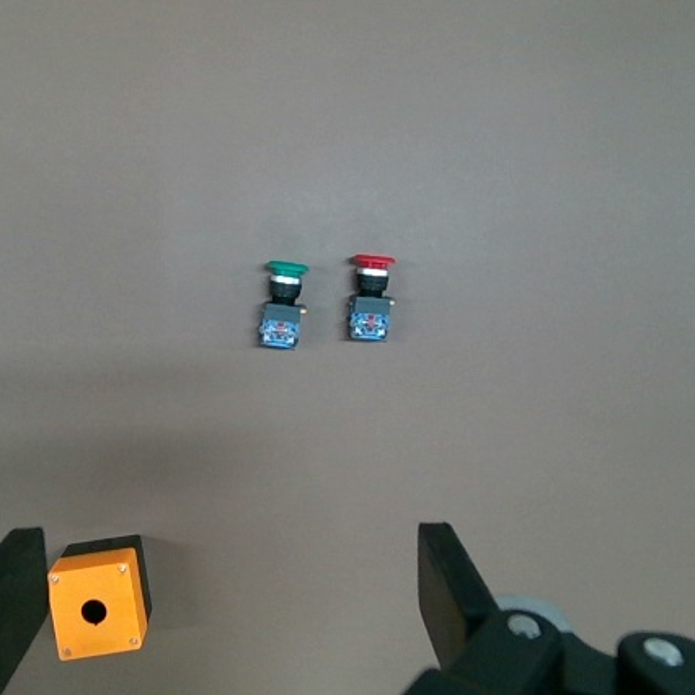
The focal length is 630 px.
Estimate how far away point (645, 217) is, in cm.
60.6
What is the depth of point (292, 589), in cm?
61.6
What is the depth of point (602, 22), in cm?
59.4
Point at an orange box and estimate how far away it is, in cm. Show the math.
Pixel: (98, 579)
Opposite edges: (91, 543), (107, 652)
Size in the image = √((107 - 91)² + (652 - 543)²) = 110 px
True size ≈ 9.5 cm
Depth = focal length · true size / size in the image = 630 · 9.5 / 110 = 54.4 cm
